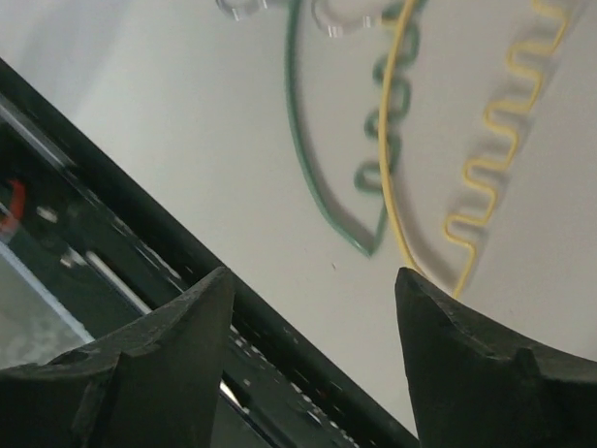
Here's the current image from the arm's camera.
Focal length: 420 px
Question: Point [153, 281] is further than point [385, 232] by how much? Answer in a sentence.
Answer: That's about 6.4 cm.

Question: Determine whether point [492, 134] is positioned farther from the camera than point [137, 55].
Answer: no

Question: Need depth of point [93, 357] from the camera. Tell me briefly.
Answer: Somewhere near 7.4 cm.

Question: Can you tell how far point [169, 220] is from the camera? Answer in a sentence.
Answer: Point [169, 220] sits about 42.7 cm away.

